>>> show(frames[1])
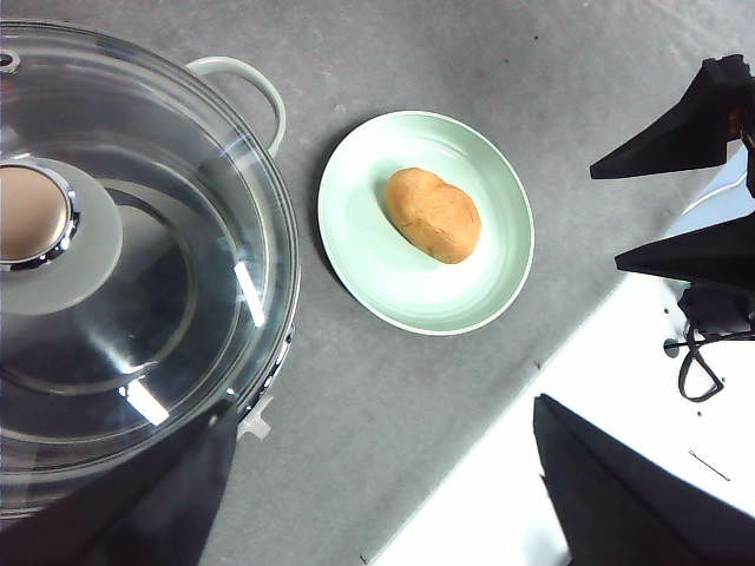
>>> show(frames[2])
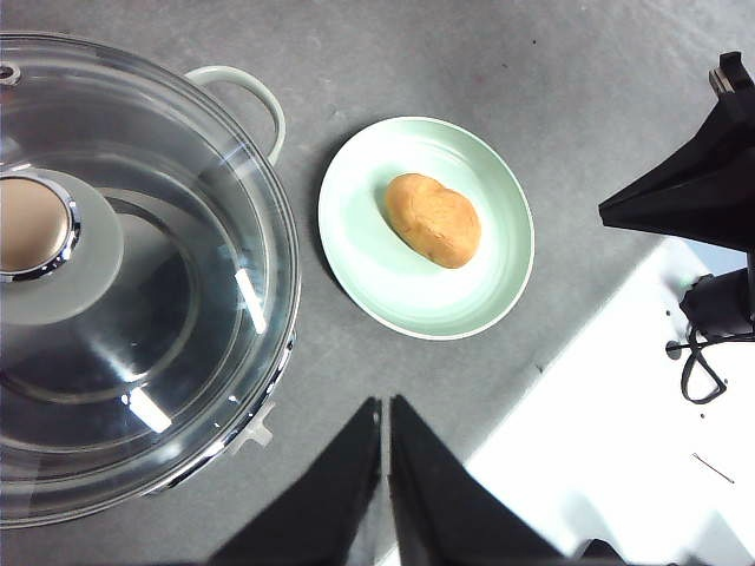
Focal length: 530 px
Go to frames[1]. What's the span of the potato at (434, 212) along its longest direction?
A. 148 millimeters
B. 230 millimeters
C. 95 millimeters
C
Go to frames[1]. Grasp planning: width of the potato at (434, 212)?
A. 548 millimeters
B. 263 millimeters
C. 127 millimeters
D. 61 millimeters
D
